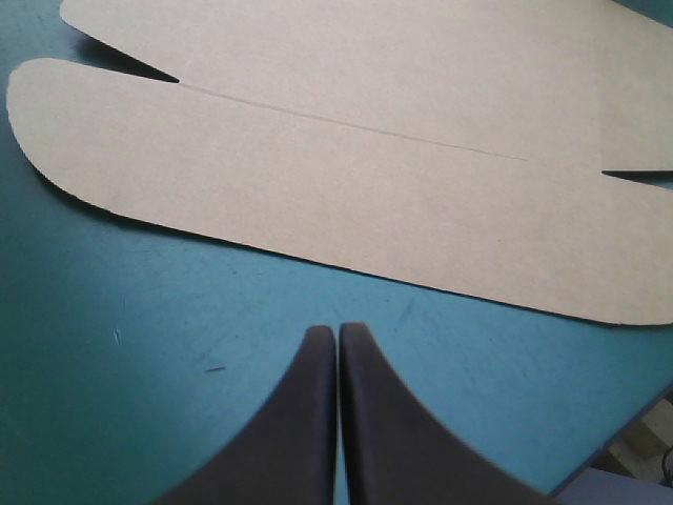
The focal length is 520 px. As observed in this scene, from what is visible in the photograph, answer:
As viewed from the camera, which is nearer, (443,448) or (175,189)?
(443,448)

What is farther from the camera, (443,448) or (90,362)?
(90,362)

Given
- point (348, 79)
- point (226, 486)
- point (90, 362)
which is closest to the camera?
point (226, 486)

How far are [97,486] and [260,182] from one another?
17.4 centimetres

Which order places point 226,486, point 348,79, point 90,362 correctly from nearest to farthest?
point 226,486 < point 90,362 < point 348,79

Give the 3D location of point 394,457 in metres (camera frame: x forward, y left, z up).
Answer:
(0.068, -0.008, -0.030)

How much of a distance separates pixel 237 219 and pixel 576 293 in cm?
19.8

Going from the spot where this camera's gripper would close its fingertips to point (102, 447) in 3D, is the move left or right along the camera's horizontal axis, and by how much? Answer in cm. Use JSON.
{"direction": "left", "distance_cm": 10.3}

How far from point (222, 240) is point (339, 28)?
0.665ft

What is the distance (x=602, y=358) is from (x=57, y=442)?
0.269 meters

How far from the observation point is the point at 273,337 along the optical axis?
265mm

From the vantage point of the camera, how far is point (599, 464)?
0.846 feet

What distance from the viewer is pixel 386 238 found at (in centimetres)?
30.4

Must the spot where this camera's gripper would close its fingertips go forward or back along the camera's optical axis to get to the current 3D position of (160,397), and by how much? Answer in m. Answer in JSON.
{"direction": "forward", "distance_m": 0.125}

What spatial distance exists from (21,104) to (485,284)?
0.987 ft

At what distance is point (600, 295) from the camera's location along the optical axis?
0.981 ft

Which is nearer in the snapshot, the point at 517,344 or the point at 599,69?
the point at 517,344

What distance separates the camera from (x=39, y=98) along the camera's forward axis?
32.9 cm

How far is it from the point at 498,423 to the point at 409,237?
10.9 centimetres

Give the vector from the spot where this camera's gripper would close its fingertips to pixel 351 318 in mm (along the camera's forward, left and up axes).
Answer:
(156, -9, -17)

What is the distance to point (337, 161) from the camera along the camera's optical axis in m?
0.330

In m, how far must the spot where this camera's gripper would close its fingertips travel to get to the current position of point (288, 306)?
0.158

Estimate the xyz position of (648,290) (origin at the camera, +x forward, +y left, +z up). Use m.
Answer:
(0.304, -0.182, -0.037)

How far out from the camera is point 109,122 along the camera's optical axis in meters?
0.326

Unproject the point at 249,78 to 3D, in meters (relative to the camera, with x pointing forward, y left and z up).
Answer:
(0.360, 0.057, 0.103)

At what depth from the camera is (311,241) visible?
29.7cm

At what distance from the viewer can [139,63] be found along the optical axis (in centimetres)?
36.2
